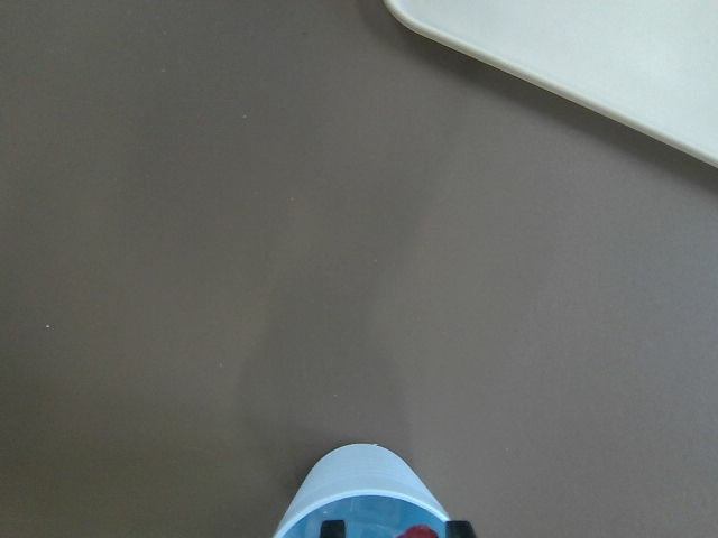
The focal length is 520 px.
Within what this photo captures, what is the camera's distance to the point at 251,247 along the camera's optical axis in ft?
0.83

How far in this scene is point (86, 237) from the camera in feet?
0.82

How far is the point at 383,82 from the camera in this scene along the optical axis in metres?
0.26

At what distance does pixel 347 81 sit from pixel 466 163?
0.07 meters

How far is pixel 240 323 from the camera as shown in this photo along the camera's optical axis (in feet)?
0.82

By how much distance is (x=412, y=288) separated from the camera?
0.26 meters

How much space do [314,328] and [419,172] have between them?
92 millimetres

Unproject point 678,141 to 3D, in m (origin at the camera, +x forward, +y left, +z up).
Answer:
(0.257, -0.158, 0.065)

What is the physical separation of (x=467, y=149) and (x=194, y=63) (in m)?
0.14

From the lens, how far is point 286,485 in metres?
0.25

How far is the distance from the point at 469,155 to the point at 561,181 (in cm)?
4.7

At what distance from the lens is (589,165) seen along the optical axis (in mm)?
259

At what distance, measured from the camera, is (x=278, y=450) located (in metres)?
0.25

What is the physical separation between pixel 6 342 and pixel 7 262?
1.49 inches

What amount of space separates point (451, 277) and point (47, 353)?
197mm

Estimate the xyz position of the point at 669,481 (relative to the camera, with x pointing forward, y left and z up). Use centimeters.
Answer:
(25.7, -15.3, -10.4)

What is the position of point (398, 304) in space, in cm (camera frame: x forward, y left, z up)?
(25.4, -1.9, -1.6)

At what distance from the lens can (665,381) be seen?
0.26 m
